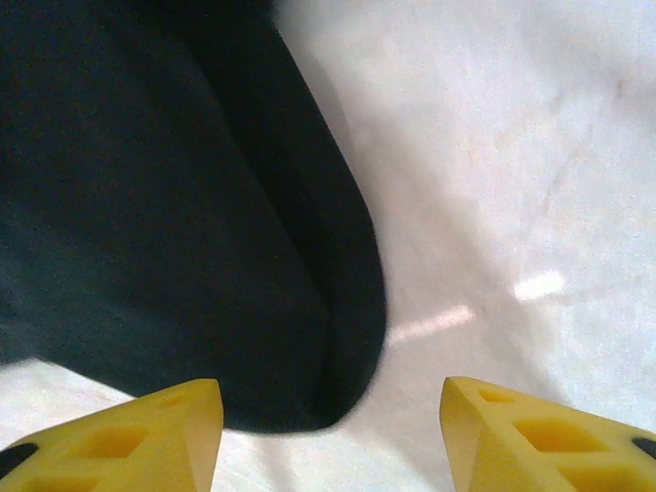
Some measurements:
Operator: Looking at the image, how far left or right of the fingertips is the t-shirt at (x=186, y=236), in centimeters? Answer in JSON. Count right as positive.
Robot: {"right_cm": -5.0}
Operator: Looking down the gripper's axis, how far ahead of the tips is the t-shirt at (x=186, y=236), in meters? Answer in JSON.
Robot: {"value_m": 0.060}
